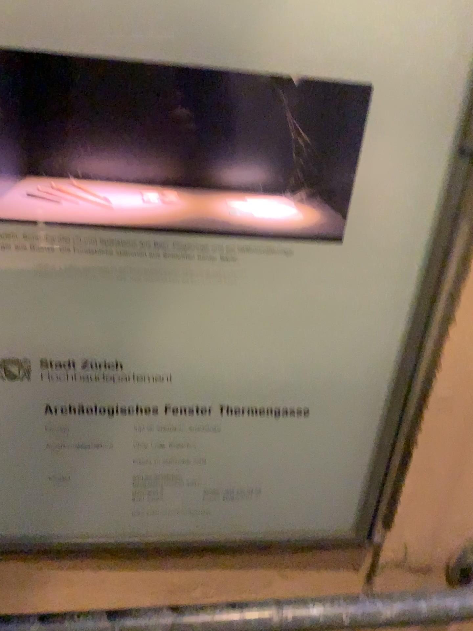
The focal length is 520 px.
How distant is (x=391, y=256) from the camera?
569 millimetres

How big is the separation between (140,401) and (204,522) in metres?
0.21

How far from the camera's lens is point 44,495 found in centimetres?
66

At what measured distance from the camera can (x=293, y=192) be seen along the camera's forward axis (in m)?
0.75

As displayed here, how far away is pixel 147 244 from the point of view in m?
0.54

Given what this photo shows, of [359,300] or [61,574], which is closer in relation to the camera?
[359,300]

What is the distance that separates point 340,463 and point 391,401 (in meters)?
0.11

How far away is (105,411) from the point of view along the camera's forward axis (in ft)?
2.02

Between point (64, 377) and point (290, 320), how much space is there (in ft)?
0.86

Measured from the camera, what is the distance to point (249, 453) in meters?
0.66

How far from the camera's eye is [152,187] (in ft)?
2.38

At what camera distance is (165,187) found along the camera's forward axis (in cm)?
73

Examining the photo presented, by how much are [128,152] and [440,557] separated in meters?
0.75

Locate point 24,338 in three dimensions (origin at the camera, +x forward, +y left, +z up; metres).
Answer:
(0.56, 0.23, -0.03)

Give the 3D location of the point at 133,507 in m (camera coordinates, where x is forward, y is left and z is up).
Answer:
(0.68, 0.13, -0.26)

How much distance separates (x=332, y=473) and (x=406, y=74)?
1.57 feet

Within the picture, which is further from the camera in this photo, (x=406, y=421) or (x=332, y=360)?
(x=406, y=421)

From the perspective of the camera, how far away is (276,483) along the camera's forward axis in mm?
688

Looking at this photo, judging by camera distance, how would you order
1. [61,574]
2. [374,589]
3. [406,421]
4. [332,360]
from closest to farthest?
[332,360] → [406,421] → [61,574] → [374,589]

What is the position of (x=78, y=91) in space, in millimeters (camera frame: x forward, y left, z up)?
(678, 203, 281)

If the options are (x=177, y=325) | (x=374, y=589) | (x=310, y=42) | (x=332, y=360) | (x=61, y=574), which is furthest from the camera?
(x=374, y=589)

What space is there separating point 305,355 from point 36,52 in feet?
1.33
